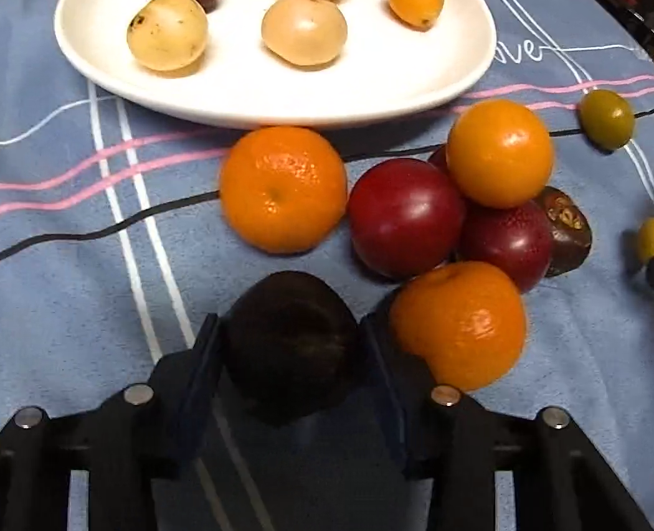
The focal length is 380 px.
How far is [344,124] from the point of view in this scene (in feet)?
0.424

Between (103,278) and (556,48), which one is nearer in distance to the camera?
(103,278)

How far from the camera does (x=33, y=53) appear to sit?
0.502 feet

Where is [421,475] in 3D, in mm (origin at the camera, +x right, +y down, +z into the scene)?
(21, 45, 71)

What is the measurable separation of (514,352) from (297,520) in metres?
0.089

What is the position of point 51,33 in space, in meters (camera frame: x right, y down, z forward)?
(-0.170, -0.141, 0.159)

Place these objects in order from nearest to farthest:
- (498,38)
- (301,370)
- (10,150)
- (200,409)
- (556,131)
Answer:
(200,409), (301,370), (10,150), (556,131), (498,38)

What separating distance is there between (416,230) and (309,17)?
4.32 inches

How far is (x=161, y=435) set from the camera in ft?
0.226

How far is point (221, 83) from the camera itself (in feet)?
0.515

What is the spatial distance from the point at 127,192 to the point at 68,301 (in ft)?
0.163

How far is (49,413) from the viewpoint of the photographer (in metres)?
0.103

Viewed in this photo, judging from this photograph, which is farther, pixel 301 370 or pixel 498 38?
pixel 498 38

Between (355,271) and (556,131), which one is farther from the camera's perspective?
(556,131)

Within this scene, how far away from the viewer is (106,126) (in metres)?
0.141

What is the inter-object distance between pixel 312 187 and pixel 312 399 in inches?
2.59

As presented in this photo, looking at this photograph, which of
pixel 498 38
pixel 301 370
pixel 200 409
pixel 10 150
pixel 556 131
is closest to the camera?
pixel 200 409

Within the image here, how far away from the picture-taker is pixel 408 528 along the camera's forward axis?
11.2 centimetres

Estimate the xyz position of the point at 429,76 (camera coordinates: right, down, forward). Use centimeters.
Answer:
(5.5, -9.6, 17.6)

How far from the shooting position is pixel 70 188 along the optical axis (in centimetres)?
13.3

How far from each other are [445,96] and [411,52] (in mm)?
72

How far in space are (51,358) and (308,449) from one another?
0.098 meters

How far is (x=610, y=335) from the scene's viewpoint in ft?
0.493
